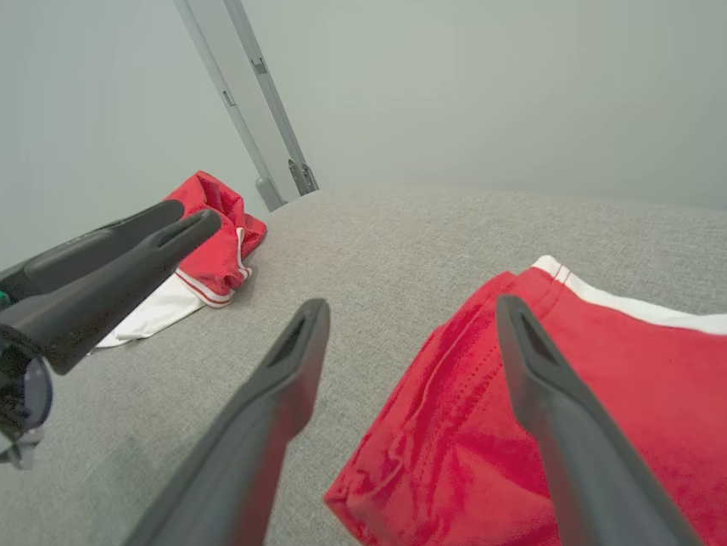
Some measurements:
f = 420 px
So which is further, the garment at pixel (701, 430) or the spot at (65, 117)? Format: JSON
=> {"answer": "spot at (65, 117)"}
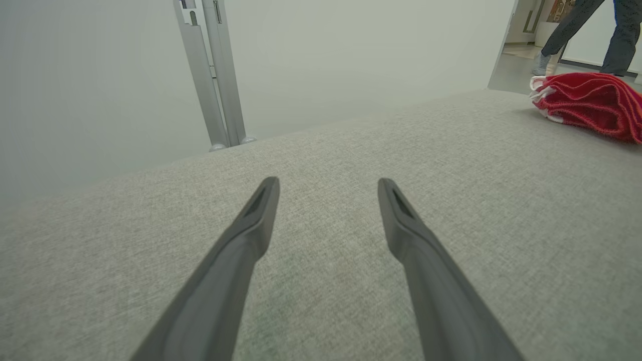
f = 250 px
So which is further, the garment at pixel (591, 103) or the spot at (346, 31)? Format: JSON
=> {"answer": "spot at (346, 31)"}
